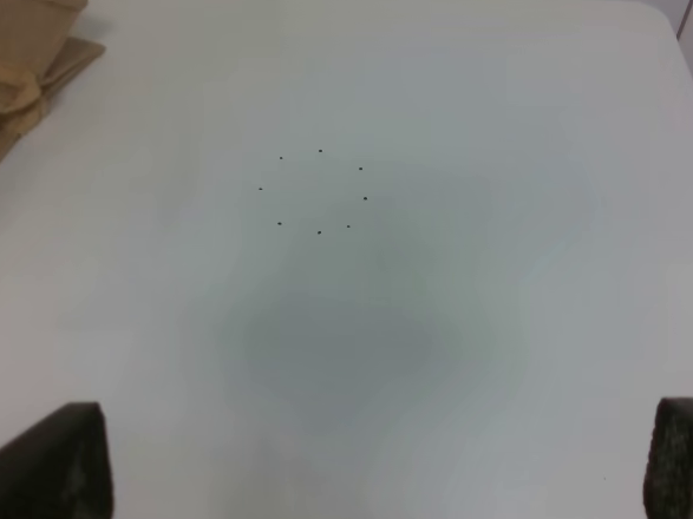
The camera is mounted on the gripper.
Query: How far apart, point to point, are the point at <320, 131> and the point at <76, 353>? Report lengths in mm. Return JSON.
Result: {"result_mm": 253}
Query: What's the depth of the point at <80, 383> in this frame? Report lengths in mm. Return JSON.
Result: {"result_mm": 418}
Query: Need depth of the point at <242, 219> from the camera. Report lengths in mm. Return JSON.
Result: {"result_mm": 506}
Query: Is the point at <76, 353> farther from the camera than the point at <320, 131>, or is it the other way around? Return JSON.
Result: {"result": "point at <320, 131>"}
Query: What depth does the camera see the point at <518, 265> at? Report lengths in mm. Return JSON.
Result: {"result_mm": 476}
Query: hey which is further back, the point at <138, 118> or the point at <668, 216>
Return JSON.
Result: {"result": "point at <138, 118>"}
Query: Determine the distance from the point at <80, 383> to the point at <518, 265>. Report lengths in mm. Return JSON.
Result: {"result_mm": 285}
